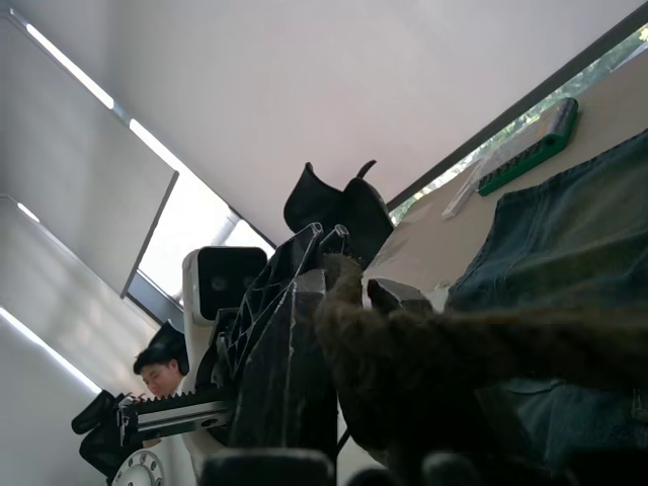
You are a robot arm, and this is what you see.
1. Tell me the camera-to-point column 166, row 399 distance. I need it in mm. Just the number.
155
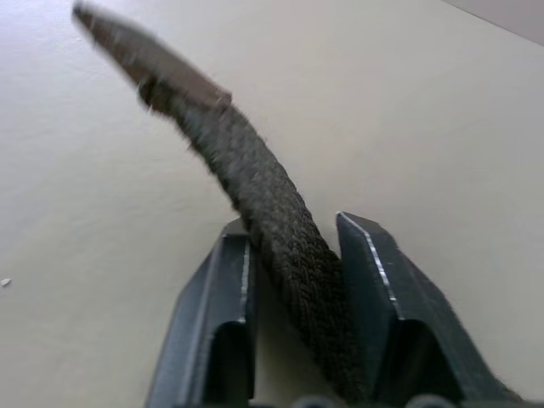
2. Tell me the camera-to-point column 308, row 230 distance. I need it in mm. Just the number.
82
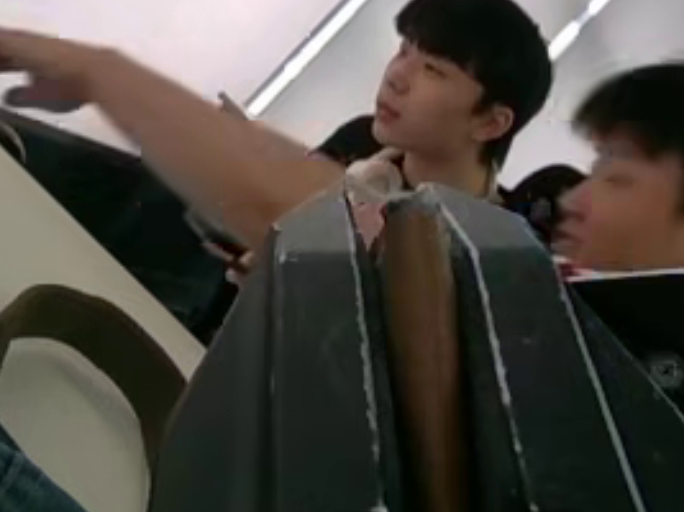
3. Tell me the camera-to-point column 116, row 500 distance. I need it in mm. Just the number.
402
